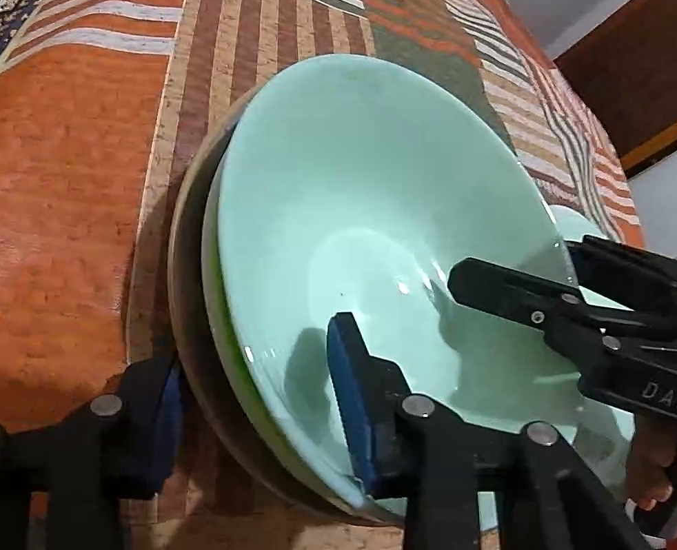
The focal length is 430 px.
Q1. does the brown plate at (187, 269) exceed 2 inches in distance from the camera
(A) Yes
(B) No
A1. A

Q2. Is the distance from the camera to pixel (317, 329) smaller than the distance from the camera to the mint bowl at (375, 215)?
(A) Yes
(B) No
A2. A

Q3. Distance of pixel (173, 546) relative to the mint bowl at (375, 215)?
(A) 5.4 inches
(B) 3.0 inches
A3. A

